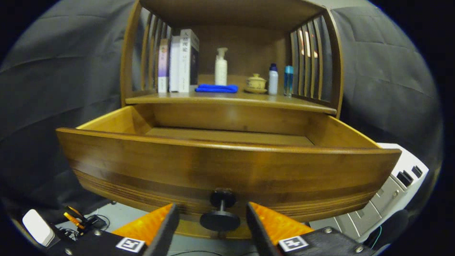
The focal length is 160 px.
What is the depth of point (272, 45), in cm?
52.9
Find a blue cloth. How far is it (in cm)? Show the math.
Pixel: (216, 89)
Opposite edges: (195, 88), (238, 89)
Size in pixels = √((238 - 195)² + (89 - 88)²) = 43 px
Actual size ≈ 14.1 cm
Distance = focal length · actual size / size in pixels = 160 · 14.1 / 43 = 52.5 cm
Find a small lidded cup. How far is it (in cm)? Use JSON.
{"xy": [255, 82], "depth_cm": 50.1}
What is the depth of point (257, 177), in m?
0.138
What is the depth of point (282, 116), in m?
0.412
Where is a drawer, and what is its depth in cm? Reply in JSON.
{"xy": [231, 172], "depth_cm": 14.0}
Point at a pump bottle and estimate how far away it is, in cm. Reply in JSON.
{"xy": [220, 67], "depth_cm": 50.1}
